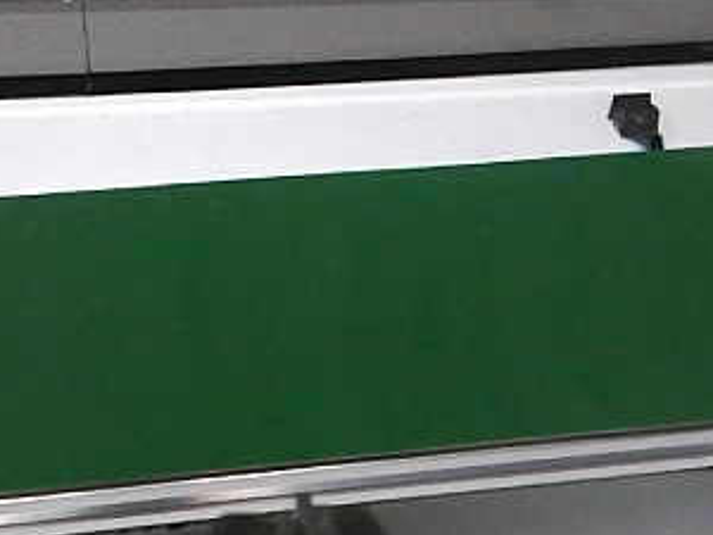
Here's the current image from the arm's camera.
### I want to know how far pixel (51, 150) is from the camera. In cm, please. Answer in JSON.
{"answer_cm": 59.2}

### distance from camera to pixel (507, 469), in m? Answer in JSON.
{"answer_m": 0.379}

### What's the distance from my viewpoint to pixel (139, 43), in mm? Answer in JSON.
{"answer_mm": 623}

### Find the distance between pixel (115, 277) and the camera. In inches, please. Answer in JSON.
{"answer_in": 16.6}

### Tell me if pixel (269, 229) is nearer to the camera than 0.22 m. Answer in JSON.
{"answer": false}

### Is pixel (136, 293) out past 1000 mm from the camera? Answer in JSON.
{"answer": false}

